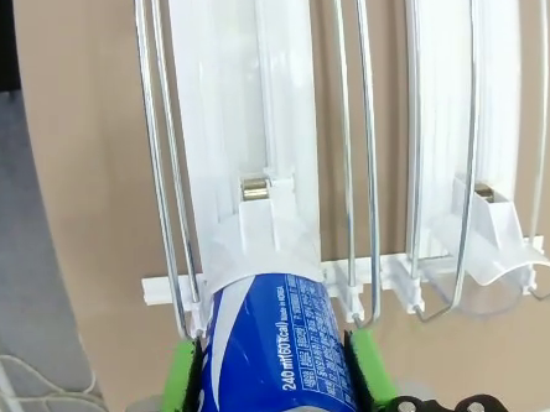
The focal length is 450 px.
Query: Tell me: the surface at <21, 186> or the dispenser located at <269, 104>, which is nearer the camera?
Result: dispenser located at <269, 104>
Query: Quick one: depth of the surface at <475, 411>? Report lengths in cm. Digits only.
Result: 9
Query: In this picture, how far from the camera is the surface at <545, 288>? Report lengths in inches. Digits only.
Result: 11
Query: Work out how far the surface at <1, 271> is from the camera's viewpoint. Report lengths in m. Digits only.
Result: 1.20
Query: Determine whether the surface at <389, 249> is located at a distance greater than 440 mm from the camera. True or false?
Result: false
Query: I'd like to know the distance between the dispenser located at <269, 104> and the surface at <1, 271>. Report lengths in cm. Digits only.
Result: 133
